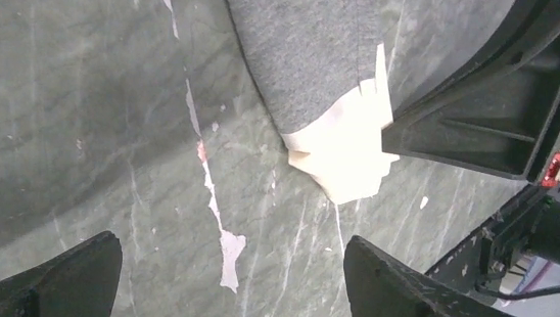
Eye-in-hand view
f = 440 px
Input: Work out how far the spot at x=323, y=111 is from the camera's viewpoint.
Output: Approximately 218 millimeters.
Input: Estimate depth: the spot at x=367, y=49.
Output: Approximately 228 millimeters.
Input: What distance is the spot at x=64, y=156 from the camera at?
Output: Approximately 154 millimeters.
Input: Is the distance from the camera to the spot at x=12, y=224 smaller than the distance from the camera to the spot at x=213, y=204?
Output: Yes.
